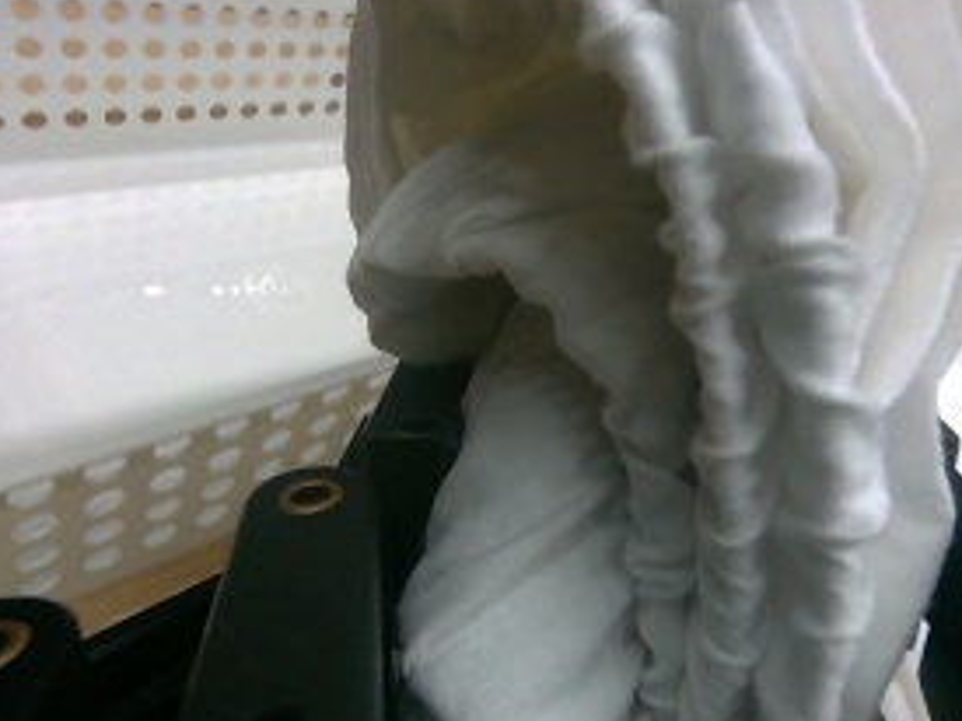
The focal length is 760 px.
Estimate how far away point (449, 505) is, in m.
0.076
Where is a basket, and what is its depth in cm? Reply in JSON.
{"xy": [96, 355], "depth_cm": 26.7}
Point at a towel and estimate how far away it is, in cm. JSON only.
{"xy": [683, 141], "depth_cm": 5.7}
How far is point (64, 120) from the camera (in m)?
0.308
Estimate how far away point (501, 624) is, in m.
0.067
